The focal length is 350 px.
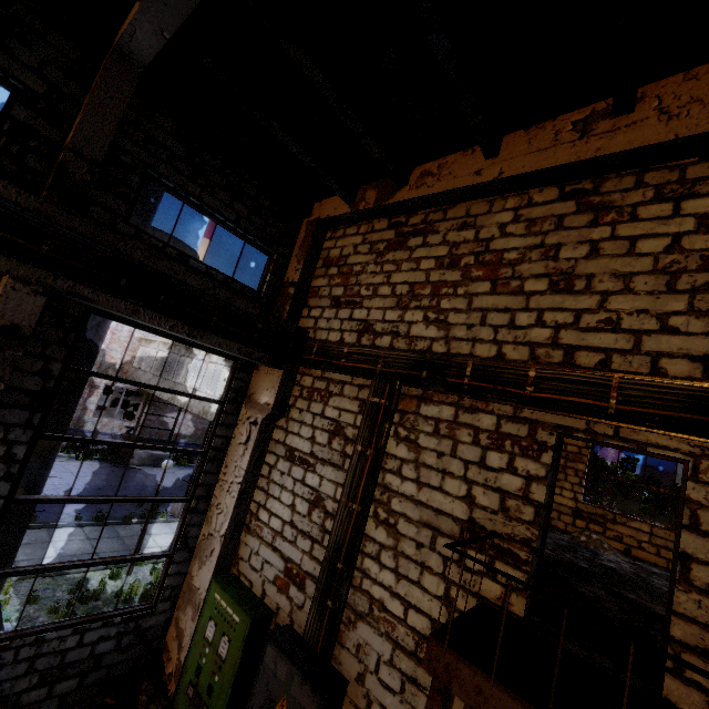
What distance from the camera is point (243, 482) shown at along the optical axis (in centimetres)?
715

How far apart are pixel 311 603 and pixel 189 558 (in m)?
3.18

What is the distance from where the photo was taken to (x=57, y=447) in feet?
20.9

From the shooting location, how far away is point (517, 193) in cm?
570

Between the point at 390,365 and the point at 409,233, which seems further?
the point at 409,233

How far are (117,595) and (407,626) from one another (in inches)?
357

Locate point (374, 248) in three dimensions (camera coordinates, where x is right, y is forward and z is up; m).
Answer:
(0.43, 7.37, 2.20)

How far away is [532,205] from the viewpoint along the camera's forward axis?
5.48 meters

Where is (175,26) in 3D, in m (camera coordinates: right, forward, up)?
(-2.29, 4.55, 4.21)

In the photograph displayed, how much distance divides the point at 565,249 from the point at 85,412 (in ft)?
86.4

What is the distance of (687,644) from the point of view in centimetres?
323

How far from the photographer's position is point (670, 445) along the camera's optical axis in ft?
12.1

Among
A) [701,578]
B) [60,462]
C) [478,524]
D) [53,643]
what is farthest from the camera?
[60,462]

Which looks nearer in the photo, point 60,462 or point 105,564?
point 105,564

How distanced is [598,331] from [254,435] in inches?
244

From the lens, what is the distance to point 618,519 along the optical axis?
1079 centimetres

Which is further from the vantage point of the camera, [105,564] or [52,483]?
[52,483]

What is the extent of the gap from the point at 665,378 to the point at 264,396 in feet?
21.2

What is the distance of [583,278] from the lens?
15.5 ft

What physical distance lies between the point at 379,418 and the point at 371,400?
36cm

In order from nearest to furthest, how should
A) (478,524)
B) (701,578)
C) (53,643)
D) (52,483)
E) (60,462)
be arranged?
(701,578) → (478,524) → (53,643) → (52,483) → (60,462)

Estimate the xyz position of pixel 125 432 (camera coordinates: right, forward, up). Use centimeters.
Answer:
(-1413, 2189, -482)

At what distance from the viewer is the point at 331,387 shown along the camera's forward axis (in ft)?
22.7
